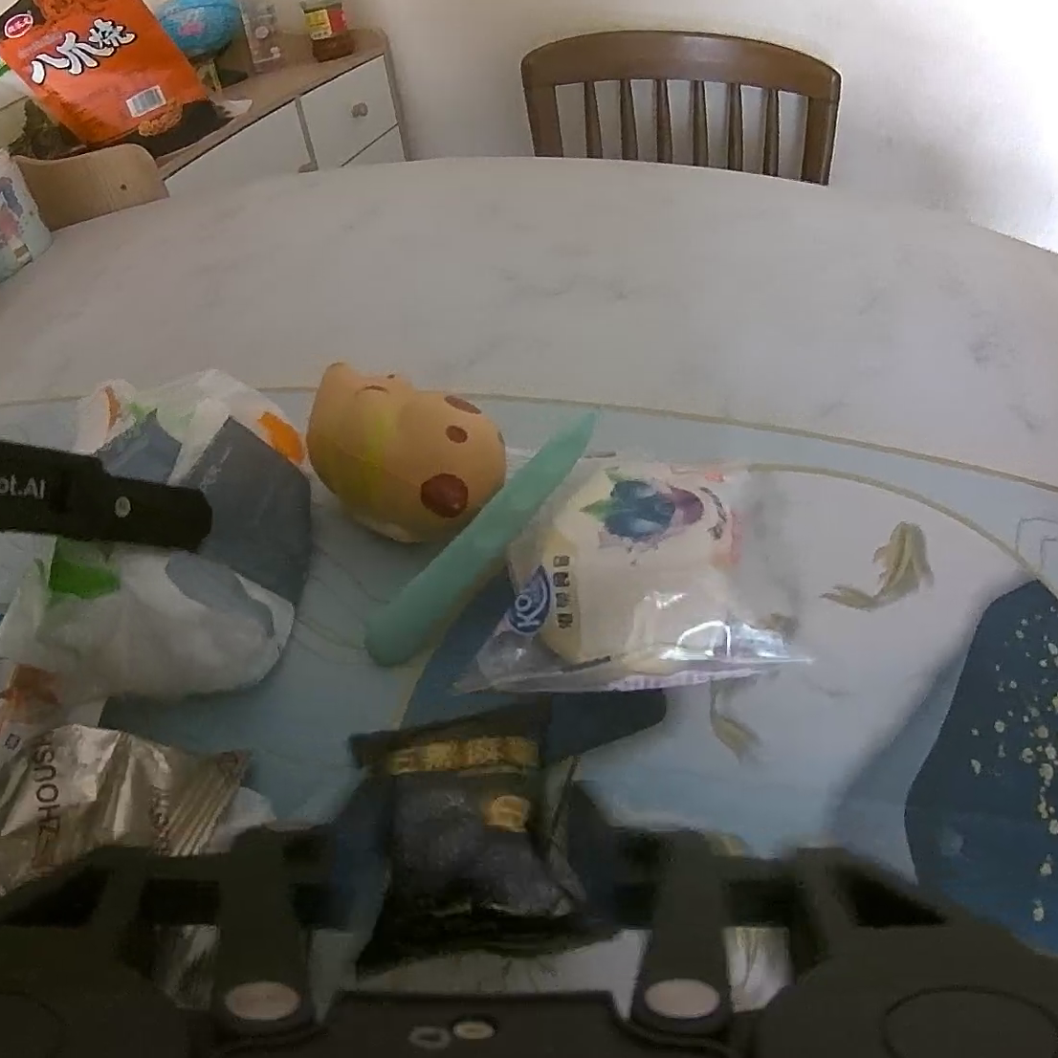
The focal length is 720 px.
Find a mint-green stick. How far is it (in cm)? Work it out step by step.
Position in the image: (397, 633)
Endpoints: (372, 656), (590, 439)
Size in pixels = √((590 − 372)² + (656 − 439)²) = 308 px
Actual size ≈ 9.3 cm
Distance from the camera = focal length × actual size ÷ size in pixels = 720 × 9.3 ÷ 308 = 21.7 cm
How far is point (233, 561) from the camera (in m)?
0.203
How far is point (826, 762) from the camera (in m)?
0.177
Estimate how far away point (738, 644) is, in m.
0.166
